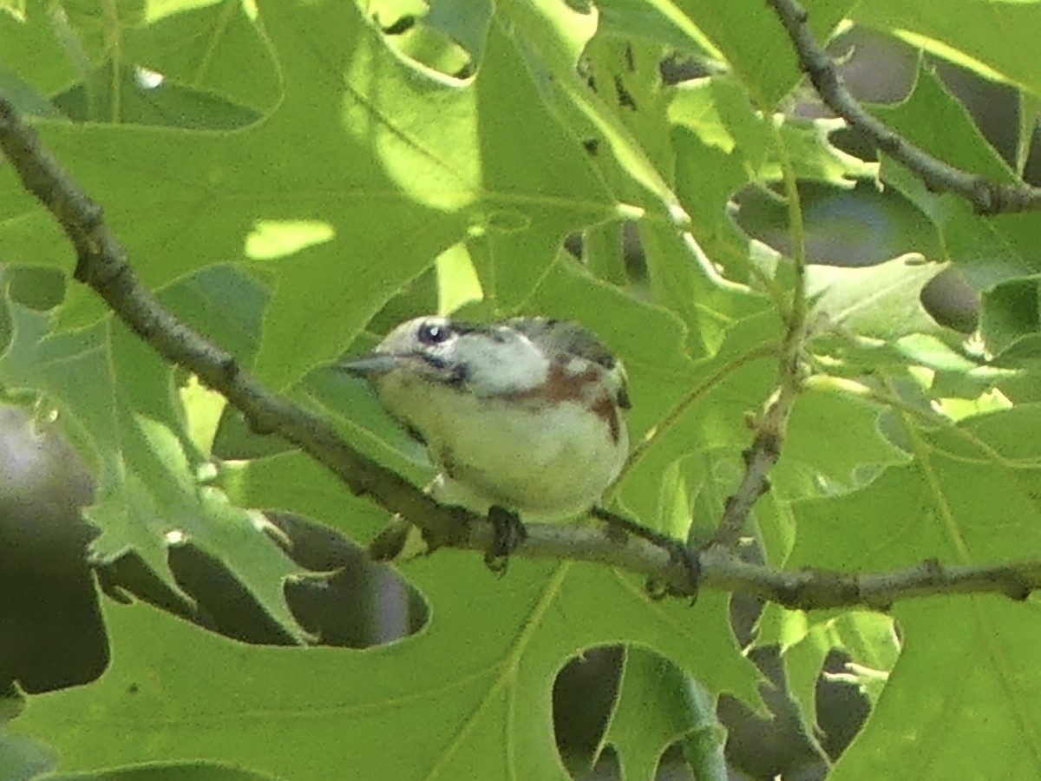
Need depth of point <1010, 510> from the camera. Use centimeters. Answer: ~47.7 centimeters.
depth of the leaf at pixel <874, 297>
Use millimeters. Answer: ~472 millimeters.
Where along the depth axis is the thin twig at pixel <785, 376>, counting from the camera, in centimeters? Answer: ~44.0 centimeters.
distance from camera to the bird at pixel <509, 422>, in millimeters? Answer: ~424 millimeters.
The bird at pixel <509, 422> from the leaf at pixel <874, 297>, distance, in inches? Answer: ~3.5 inches.
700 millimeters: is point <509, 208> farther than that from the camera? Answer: No.
